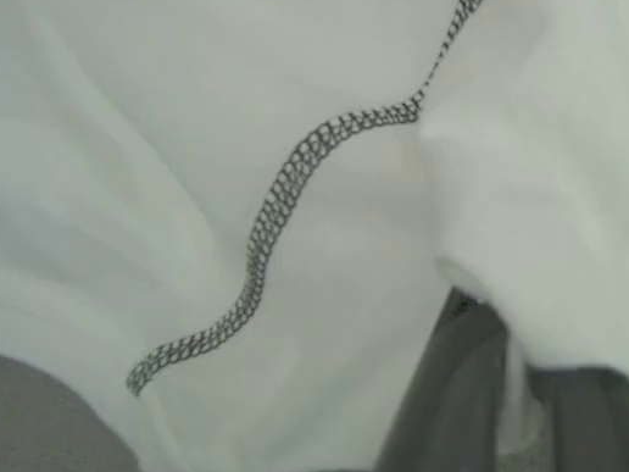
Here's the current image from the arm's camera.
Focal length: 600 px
depth from camera for pixel <15, 59>
Report lengths in cm. Reply in plain English.
=> Depth: 21.3 cm.
What's the camera depth reading for pixel <254, 396> in cm? Reply in plain English.
=> That's 15.5 cm.
Report the depth value at pixel <298, 215>. Report lengths in cm. Reply in plain English.
=> Close to 15.4 cm.
Going by depth from the camera, is pixel <388, 279> the nearer one relative to pixel <100, 246>?
=> Yes
what's the real distance pixel <15, 59> to pixel <254, 396>
Report lengths in cm. Reply in plain English.
=> About 13.4 cm apart.
How far from the camera would you say pixel <182, 260> is in cm? Reply in plain English.
=> It's 17.6 cm away.
dist pixel <100, 246> to pixel <88, 240> in cm? Reply in plain English.
=> It's about 0.4 cm.
